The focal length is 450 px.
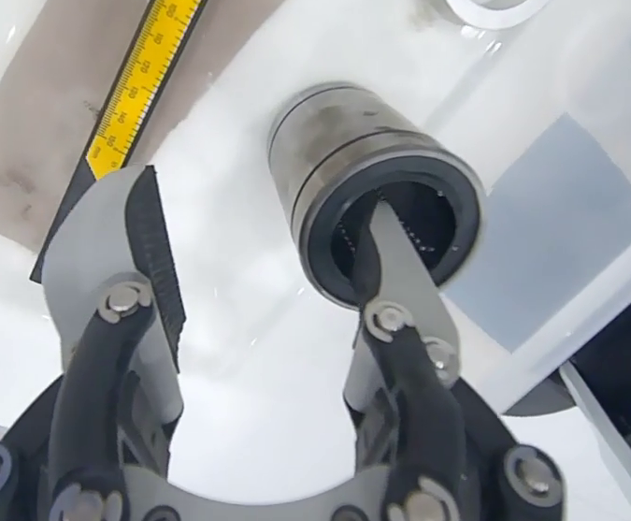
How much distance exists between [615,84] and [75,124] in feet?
0.72

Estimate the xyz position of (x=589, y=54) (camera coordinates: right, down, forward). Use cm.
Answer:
(11.0, -8.2, 17.9)

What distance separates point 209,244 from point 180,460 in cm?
15.1

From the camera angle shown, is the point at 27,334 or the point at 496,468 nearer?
the point at 496,468

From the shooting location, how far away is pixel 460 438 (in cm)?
7.9

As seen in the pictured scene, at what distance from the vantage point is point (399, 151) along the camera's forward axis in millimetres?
107

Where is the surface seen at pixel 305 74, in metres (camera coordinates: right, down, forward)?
(-0.004, -0.068, 0.160)

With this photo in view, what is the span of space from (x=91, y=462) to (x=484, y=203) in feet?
0.34

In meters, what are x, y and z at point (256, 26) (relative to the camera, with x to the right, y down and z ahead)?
(-0.020, -0.081, 0.147)

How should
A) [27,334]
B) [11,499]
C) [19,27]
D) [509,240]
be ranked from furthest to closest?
[509,240], [27,334], [19,27], [11,499]

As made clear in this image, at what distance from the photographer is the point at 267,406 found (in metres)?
0.26

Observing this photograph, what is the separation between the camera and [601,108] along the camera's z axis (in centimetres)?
19.3

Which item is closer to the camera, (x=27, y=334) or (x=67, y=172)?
(x=67, y=172)

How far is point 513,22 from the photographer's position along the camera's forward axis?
0.15m

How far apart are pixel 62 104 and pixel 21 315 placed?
0.336 ft

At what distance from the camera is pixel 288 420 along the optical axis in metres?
0.27

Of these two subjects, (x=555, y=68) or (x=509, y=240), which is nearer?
(x=555, y=68)

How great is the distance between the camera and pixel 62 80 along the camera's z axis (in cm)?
14.3

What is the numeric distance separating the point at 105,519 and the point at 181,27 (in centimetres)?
13.4

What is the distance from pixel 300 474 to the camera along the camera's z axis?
11.77 inches

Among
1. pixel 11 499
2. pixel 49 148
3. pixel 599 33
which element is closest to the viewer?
pixel 11 499

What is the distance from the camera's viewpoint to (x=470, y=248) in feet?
0.41

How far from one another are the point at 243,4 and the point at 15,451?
140mm
